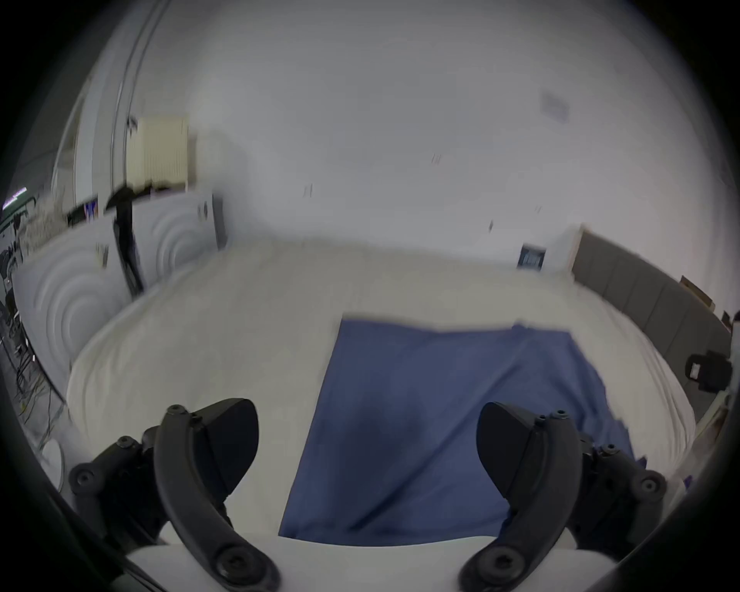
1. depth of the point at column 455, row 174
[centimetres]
92.1 cm.
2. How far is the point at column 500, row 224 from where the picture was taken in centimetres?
99.7 cm.
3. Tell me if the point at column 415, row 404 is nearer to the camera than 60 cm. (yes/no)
Yes.
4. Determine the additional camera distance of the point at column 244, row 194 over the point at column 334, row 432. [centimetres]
81.6 cm.
